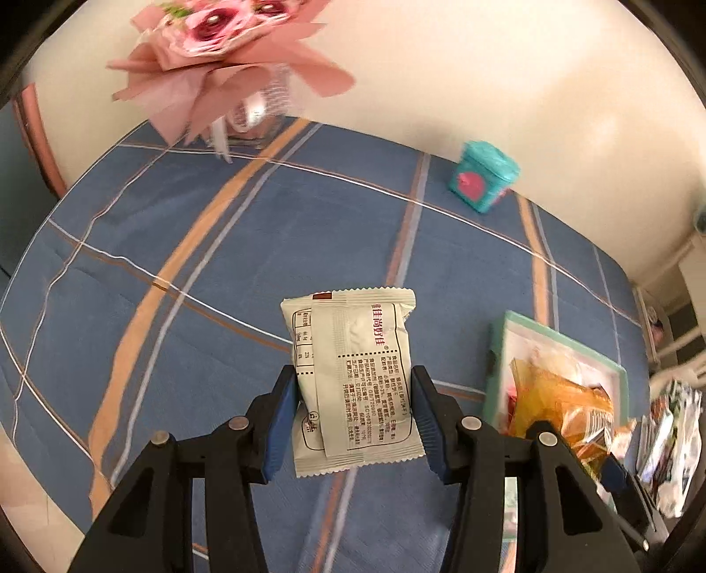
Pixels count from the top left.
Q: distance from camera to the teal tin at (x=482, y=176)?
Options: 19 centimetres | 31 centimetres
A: 31 centimetres
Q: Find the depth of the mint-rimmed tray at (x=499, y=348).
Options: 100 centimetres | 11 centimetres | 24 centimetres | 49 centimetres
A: 24 centimetres
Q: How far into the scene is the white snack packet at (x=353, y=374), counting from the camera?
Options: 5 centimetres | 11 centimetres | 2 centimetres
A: 11 centimetres
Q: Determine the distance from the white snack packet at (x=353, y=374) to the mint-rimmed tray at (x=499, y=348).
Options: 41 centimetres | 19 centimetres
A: 19 centimetres
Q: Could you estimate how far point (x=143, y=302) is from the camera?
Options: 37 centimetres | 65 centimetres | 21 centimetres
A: 21 centimetres
